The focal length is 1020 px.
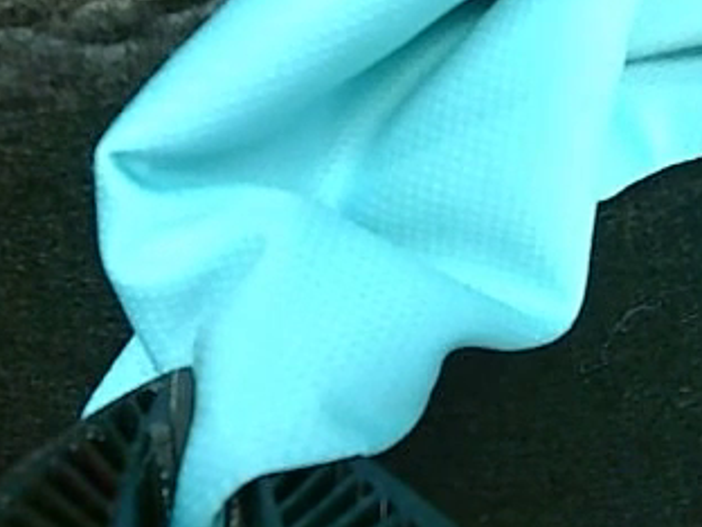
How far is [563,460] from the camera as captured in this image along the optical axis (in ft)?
0.62

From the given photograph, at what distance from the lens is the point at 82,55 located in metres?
0.15

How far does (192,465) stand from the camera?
0.399ft

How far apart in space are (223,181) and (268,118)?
12 mm

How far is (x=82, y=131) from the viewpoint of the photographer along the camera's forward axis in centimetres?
15.5

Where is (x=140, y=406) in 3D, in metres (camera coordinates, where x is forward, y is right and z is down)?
(0.125, -0.026, 0.018)

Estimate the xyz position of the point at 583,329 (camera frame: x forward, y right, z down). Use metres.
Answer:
(0.177, 0.040, 0.011)

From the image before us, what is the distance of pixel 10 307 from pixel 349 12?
8.0cm

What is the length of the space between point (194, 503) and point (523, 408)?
0.264ft

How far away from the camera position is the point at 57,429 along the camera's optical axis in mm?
179

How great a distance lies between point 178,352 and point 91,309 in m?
0.04

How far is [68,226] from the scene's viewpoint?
16.2cm

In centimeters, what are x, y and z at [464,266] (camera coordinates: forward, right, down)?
(14.1, 1.6, 0.0)

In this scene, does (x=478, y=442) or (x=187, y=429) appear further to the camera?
(x=478, y=442)

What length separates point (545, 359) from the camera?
0.589ft

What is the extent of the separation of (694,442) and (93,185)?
0.380 feet

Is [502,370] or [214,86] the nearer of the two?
[214,86]

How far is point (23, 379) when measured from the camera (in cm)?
17.4

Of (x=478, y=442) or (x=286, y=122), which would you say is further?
(x=478, y=442)

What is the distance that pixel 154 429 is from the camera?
0.12 meters

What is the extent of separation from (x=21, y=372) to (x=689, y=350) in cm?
11.5
